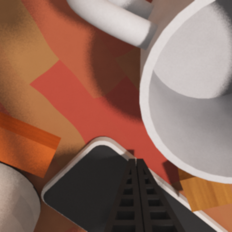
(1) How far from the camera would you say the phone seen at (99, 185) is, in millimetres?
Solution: 216 mm
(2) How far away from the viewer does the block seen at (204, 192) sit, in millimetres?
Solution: 188 mm
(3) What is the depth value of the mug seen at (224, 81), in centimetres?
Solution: 17.8 cm
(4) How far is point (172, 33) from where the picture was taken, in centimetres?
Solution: 9.7 cm
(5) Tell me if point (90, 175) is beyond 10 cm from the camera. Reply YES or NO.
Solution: YES
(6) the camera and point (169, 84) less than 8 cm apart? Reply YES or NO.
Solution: NO
